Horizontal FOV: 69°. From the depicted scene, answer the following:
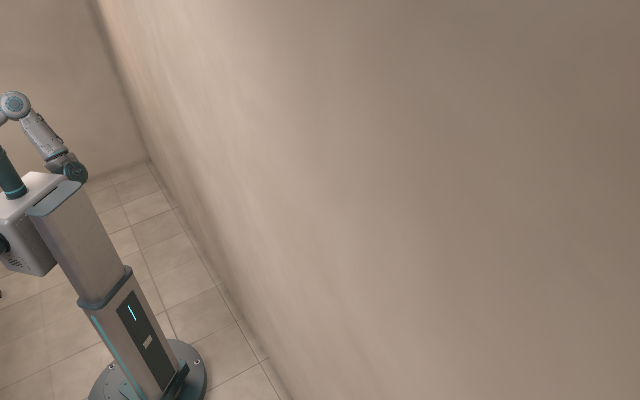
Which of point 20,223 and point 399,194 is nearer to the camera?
point 399,194

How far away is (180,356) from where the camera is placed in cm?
228.0

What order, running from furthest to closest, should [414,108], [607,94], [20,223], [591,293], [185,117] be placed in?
[185,117]
[20,223]
[414,108]
[591,293]
[607,94]

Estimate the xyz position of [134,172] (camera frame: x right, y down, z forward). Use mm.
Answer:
(-1494, -221, 3786)

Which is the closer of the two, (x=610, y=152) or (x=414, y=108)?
(x=610, y=152)

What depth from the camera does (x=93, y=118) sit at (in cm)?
353.6

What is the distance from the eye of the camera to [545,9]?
1.017 feet

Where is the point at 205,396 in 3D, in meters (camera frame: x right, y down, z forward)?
(-0.523, 0.897, 2.147)

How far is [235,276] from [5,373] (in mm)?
1316

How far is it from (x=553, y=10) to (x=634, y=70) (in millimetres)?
65

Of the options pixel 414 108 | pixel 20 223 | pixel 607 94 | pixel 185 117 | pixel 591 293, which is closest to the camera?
pixel 607 94

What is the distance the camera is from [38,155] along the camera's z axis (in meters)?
3.465

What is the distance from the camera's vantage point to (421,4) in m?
0.410

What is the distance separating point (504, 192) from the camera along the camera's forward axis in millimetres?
411

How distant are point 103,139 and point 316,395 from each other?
2891 millimetres

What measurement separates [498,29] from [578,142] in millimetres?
101

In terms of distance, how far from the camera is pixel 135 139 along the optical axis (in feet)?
12.389

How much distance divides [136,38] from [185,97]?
0.645 metres

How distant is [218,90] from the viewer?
1.128 metres

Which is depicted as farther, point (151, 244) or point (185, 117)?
point (151, 244)

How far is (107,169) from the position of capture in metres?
3.778

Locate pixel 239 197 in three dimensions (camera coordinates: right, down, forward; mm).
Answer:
(-240, -7, 1403)

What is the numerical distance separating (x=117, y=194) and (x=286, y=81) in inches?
125.43
